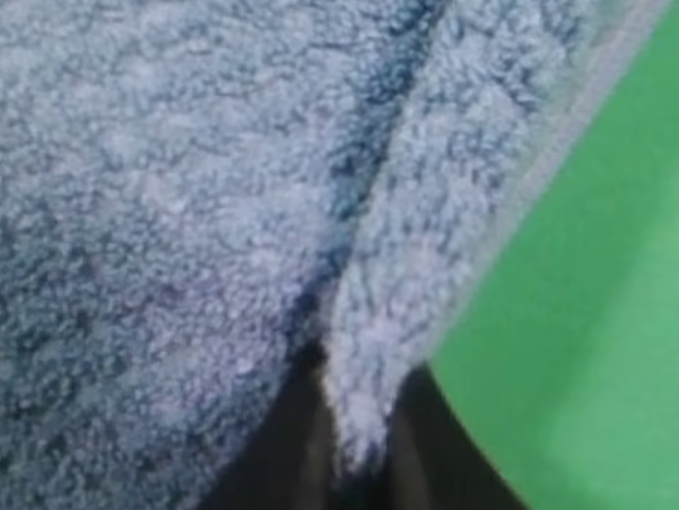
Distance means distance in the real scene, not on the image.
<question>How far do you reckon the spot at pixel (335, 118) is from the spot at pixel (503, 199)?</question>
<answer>2.4 centimeters.</answer>
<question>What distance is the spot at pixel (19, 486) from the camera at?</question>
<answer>12.7 centimeters.</answer>
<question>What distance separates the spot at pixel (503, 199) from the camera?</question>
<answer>11.4 centimeters.</answer>
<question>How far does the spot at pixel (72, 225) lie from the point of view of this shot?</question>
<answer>11.9 centimeters.</answer>
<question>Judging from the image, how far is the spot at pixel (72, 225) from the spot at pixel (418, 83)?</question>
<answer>4.8 centimeters.</answer>
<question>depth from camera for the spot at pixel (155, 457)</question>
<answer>12.5 centimeters.</answer>
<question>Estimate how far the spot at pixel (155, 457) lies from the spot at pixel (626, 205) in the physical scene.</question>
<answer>7.0 centimeters.</answer>
